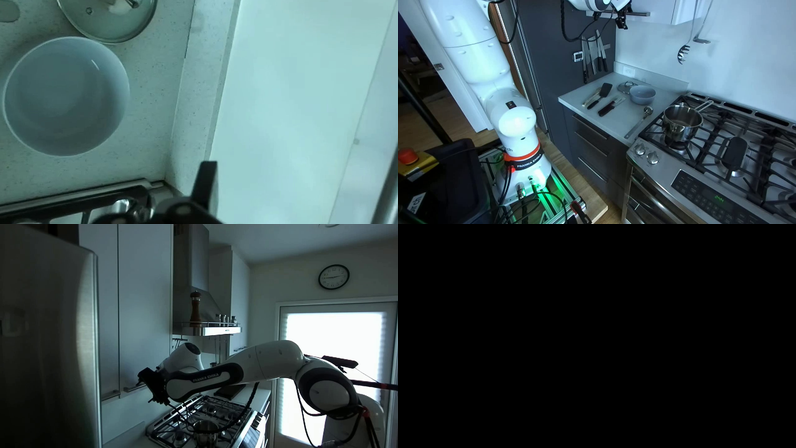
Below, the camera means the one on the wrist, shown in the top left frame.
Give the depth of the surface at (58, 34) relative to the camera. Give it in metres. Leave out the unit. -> 0.563
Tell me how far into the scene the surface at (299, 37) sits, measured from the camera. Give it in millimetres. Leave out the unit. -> 562
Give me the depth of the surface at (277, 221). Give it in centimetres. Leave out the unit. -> 60.2
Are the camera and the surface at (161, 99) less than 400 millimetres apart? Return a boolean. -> False
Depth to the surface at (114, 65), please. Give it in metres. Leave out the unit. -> 0.572
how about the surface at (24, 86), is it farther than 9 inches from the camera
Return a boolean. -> True
